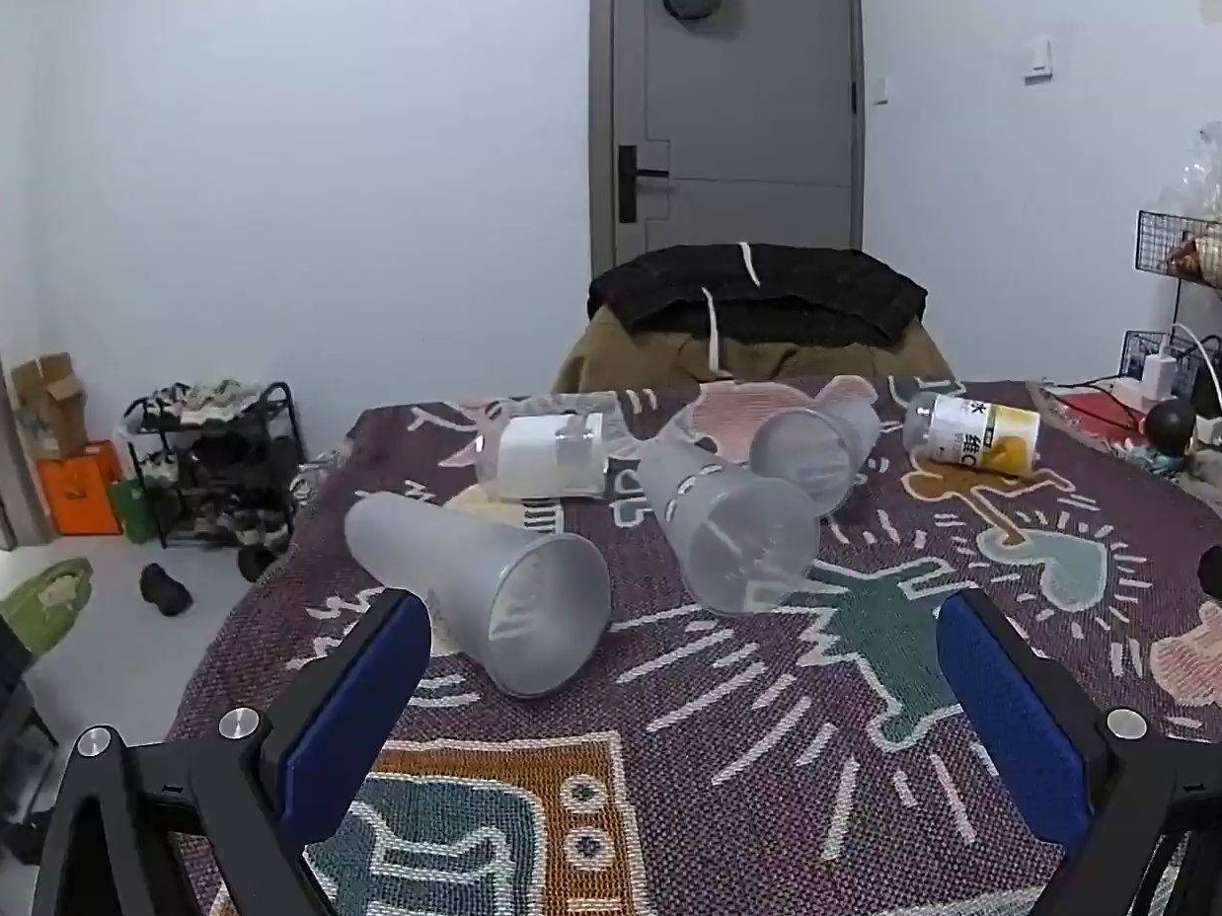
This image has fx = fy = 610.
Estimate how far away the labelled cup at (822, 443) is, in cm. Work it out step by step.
Real size ≈ 7.3 cm
Endpoints: (777, 413), (860, 469)
Size in pixels = √((860 − 777)² + (469 − 413)²) = 100 px
Distance from the camera = focal length × real size / size in pixels = 610 × 7.3 / 100 = 44.5 cm
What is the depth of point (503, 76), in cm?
150.6
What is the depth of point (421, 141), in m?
1.518
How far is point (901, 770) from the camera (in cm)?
22.8
